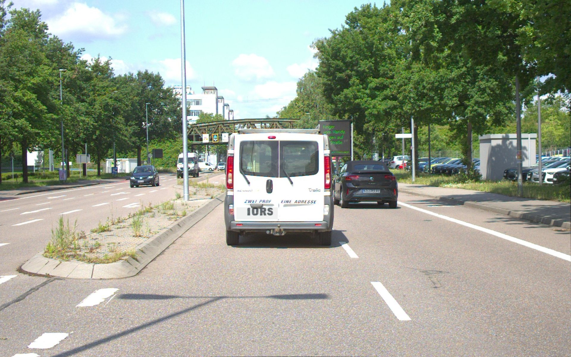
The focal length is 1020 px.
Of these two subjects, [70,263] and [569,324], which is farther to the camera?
[70,263]

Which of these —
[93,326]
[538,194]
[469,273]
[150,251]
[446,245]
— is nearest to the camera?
[93,326]

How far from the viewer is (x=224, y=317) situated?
979 cm

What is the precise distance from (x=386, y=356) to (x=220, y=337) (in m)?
1.62

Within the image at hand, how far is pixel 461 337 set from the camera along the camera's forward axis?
885cm

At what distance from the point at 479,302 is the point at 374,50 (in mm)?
59139

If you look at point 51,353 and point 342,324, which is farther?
point 342,324

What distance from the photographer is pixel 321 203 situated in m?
16.5

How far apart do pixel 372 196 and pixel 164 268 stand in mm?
17598

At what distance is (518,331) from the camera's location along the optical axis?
30.3ft

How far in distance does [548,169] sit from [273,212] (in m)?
32.2

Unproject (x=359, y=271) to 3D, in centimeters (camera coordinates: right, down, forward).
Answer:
(104, 131, 1393)

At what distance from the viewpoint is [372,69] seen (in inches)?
2710

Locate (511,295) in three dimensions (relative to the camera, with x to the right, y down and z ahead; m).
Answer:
(2.59, 1.37, 11.58)

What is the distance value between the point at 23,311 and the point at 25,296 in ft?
3.66

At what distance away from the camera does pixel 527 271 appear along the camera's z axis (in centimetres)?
1415

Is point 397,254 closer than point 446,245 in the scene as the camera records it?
Yes

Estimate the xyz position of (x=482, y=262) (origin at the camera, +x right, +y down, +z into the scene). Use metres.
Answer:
(2.97, 1.30, 15.23)

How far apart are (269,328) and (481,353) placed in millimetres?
2058

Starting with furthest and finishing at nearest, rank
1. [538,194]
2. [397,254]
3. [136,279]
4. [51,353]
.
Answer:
[538,194] → [397,254] → [136,279] → [51,353]

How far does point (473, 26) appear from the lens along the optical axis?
3057cm

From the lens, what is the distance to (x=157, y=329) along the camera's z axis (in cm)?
908

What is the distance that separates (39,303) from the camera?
34.8 ft
